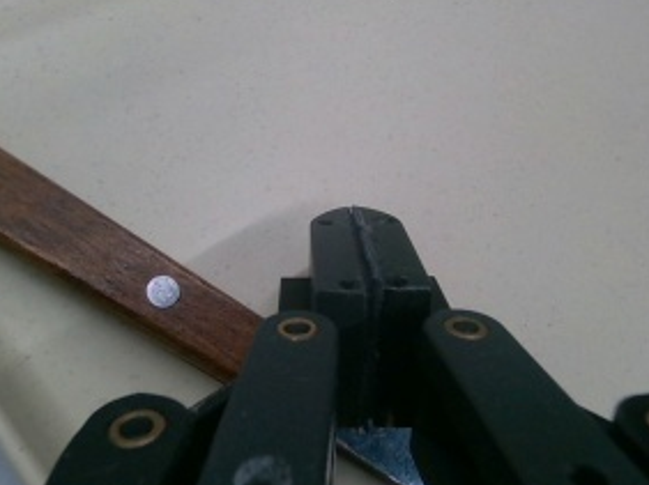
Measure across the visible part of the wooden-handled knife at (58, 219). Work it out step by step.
True size ≈ 1.4 cm
Opposite edges: (36, 258), (72, 197)
Size in the image = √((72 - 36)² + (258 - 197)²) = 71 px
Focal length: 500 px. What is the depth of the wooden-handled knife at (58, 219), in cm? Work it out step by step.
Depth = focal length · true size / size in the image = 500 · 1.4 / 71 = 9.9 cm
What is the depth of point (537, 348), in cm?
12.3
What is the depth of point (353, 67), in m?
0.140
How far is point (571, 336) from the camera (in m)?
0.127
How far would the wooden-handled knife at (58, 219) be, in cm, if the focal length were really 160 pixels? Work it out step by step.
Depth = focal length · true size / size in the image = 160 · 1.4 / 71 = 3.2 cm
